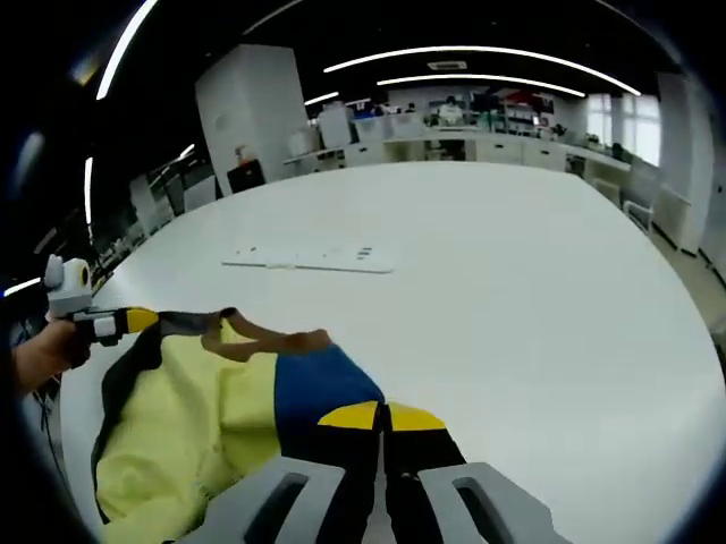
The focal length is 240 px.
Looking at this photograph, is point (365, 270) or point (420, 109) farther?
point (420, 109)

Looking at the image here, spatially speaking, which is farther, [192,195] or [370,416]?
[192,195]

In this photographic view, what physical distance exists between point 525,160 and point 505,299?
1.969 meters

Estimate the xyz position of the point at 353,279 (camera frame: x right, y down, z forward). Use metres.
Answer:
(-0.022, -0.012, 0.236)

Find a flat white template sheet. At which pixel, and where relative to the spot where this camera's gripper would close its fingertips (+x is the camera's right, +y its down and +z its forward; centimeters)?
(306,260), offset (-9.6, -9.5, 15.7)

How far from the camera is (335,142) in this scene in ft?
6.384

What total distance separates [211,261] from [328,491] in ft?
1.442

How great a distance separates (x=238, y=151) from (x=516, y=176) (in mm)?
2784

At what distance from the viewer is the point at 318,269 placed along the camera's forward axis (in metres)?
0.263

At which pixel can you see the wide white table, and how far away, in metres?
[533,283], 0.186 metres

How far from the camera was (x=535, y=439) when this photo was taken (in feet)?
0.305

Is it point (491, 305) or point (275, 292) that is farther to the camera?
point (275, 292)

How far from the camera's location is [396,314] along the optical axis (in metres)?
0.189

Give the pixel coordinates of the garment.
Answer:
(216, 431)

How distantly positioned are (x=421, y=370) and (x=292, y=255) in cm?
23.1

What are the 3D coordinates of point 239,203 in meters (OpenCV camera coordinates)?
(-0.502, -0.328, 0.742)

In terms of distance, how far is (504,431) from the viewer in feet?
0.338

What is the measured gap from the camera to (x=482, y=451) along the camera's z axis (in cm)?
9.8

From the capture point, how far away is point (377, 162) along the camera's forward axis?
6.231ft

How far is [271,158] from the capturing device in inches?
88.45
